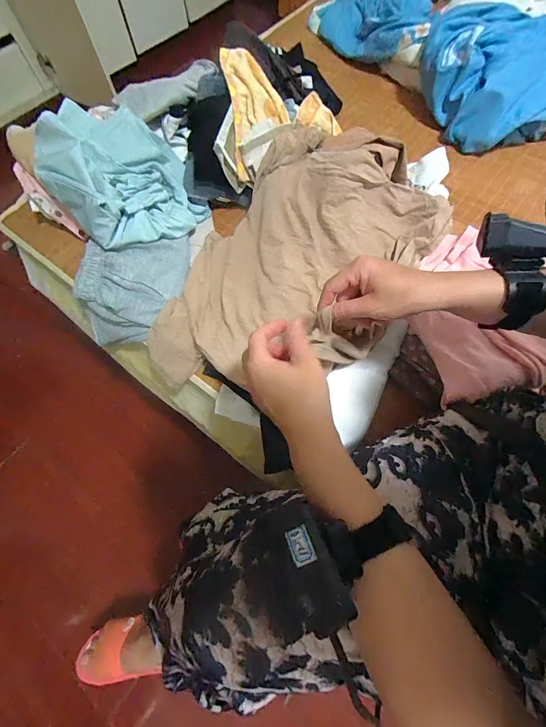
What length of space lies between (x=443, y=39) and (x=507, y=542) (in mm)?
965

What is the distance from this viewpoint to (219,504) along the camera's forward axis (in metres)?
0.39

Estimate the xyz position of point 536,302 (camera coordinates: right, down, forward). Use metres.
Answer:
(0.252, -0.058, 0.302)

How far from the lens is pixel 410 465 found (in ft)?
1.02

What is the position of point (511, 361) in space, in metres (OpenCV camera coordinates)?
(0.303, -0.003, 0.402)

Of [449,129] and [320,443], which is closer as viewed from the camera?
[320,443]

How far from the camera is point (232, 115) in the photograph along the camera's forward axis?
55.0 centimetres

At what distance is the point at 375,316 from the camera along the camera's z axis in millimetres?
340

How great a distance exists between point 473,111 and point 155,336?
81.0 centimetres

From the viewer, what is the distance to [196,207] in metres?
0.65

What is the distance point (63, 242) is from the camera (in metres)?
0.69

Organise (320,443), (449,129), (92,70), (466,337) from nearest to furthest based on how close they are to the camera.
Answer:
(320,443) < (466,337) < (449,129) < (92,70)

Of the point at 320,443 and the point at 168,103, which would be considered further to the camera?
the point at 168,103

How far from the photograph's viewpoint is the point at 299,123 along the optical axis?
0.63 meters

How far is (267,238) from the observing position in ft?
1.90

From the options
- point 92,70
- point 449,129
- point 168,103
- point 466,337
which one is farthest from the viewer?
point 92,70

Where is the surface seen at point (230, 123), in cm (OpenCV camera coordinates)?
(-7.4, -42.0, 55.2)

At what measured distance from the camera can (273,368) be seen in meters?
0.29

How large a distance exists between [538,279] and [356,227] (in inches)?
11.97

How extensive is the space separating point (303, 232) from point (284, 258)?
59 millimetres

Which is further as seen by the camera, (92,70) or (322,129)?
(92,70)

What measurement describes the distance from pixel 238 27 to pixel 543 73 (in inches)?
25.93

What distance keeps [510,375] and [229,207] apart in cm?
60.8
